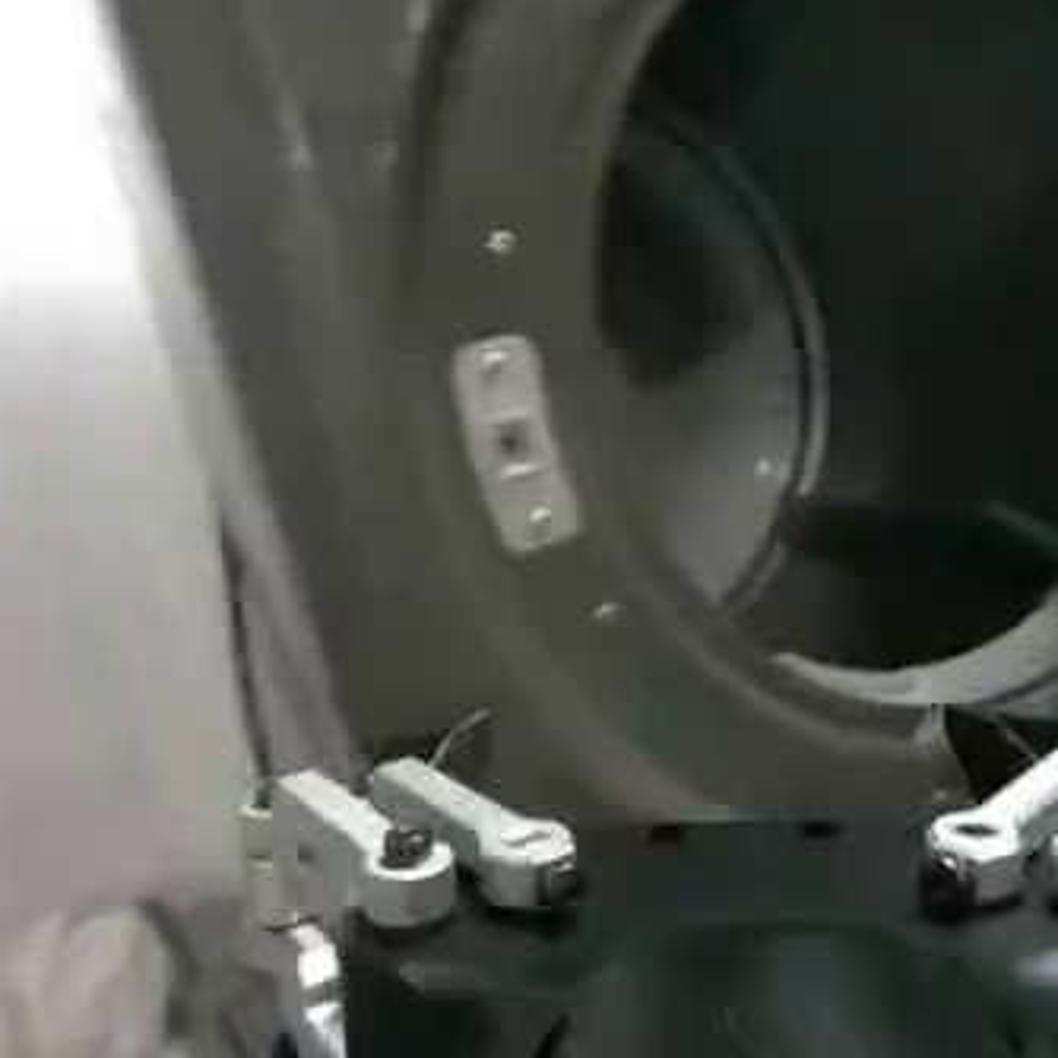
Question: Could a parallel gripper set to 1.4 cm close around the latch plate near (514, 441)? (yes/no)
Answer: No.

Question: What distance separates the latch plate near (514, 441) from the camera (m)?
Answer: 0.414 m.

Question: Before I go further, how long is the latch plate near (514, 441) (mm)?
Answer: 85 mm.

